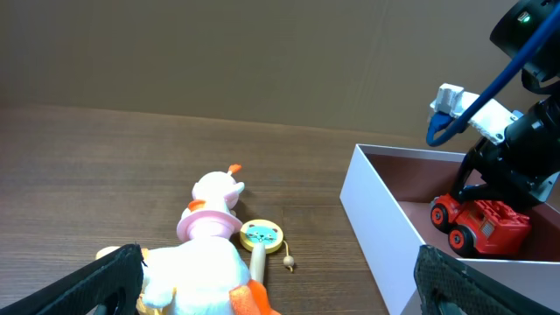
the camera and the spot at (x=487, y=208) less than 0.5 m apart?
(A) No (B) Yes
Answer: (B) Yes
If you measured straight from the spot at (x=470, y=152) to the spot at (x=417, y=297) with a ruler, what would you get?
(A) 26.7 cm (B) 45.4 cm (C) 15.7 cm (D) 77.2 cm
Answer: (C) 15.7 cm
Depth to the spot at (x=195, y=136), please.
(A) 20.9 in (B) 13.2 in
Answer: (A) 20.9 in
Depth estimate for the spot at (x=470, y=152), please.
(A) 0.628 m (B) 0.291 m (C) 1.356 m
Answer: (B) 0.291 m
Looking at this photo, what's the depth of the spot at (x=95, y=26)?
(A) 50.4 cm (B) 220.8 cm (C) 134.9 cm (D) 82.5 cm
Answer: (A) 50.4 cm
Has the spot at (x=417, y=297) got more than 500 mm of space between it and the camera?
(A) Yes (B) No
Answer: (B) No
